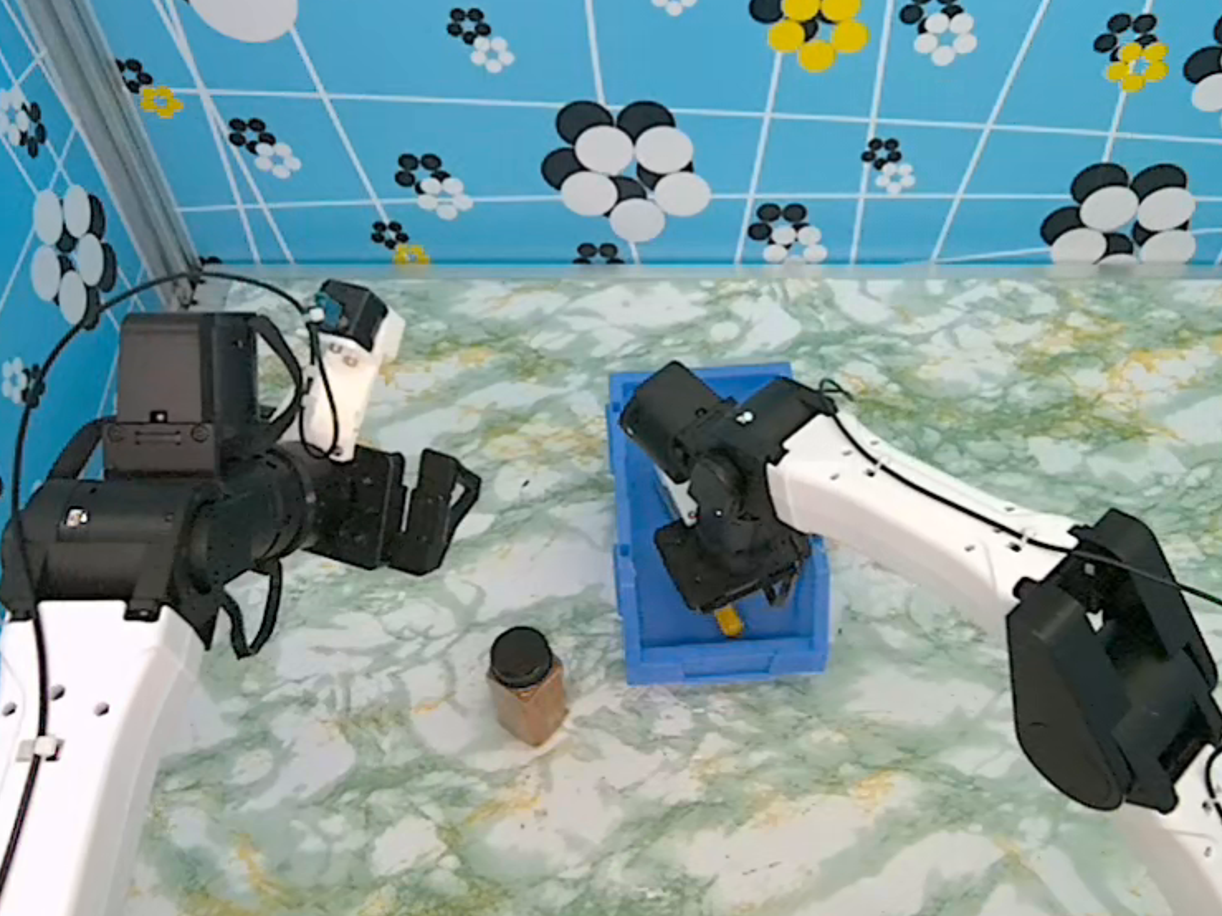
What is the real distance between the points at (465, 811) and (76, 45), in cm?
70.8
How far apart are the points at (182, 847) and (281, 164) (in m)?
0.621
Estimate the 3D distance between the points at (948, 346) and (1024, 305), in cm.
9.8
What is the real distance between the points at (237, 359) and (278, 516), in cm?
8.2
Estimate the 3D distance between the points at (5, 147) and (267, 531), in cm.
57.7
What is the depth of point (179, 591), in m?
0.487
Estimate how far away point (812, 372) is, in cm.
115.1
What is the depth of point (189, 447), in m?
0.542
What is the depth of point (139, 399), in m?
0.542
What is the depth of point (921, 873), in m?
0.857
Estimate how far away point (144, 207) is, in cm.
117.7
